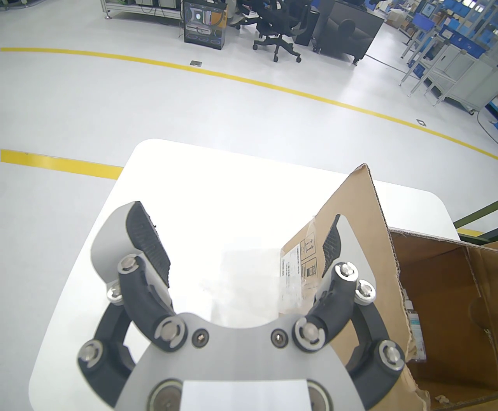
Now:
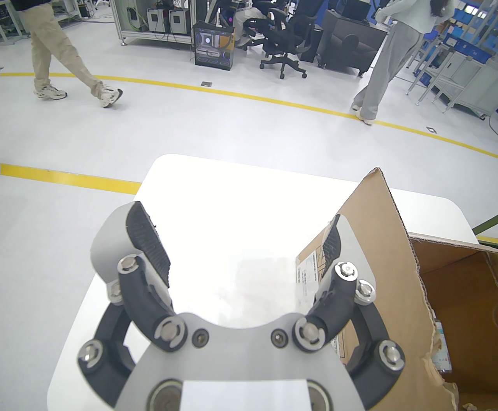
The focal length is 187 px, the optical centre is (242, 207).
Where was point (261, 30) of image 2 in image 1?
[255, 9]
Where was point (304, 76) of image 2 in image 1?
[298, 60]
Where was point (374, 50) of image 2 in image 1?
[370, 37]
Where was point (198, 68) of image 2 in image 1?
[187, 46]
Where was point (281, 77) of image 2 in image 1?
[275, 60]
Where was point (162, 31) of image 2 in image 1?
[150, 4]
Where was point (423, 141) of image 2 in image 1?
[412, 133]
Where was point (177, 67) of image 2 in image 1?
[165, 44]
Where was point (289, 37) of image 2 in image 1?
[284, 18]
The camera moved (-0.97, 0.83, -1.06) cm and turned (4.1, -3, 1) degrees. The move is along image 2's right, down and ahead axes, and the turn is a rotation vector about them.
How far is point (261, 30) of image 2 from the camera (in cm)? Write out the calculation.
Same point in image 1: (255, 9)
Lens distortion: too large to triangulate
Estimated depth ≈ 232.3 cm
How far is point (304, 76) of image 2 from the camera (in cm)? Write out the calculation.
Same point in image 1: (298, 60)
Lens distortion: too large to triangulate
Estimated depth ≈ 242.3 cm
